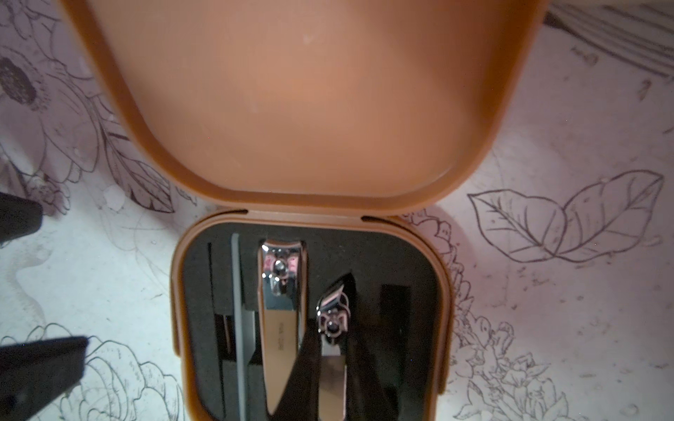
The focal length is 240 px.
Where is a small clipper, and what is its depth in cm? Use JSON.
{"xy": [282, 258], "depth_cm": 8.9}
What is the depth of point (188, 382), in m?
0.103
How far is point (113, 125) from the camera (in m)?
0.108
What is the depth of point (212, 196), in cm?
8.5
